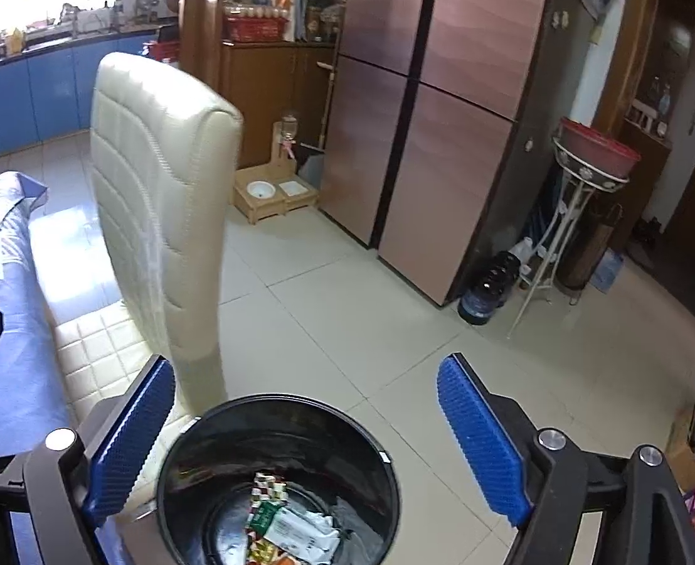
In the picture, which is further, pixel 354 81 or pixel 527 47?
pixel 354 81

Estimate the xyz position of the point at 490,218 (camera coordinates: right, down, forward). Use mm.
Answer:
(513, -222, 1307)

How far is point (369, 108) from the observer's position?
143.6cm

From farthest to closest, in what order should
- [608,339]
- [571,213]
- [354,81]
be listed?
[608,339]
[354,81]
[571,213]

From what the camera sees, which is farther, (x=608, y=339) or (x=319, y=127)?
(x=319, y=127)

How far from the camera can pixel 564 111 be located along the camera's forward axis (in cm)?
127.8

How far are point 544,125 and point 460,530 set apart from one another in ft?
4.423

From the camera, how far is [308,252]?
1.683 m

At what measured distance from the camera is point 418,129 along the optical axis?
1301 millimetres

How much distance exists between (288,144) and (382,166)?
58.7 cm

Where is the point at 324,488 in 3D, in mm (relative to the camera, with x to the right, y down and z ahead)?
(-24, 276, 469)

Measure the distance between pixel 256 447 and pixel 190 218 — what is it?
0.298 metres

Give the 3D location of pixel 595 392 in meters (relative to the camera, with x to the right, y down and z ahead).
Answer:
(1.062, 0.471, 1.352)

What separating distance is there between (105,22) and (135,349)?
127.86 inches

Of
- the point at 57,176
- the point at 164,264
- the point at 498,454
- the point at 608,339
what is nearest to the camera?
the point at 498,454

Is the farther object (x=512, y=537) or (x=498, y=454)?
(x=512, y=537)

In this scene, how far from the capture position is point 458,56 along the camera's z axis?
1.055 metres

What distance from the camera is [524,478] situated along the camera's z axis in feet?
0.237

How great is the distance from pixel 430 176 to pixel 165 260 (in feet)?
3.886

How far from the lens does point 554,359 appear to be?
4.788 feet

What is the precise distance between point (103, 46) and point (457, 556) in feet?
11.541

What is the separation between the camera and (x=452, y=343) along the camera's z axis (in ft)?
4.721

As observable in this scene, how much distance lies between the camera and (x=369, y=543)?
420 mm
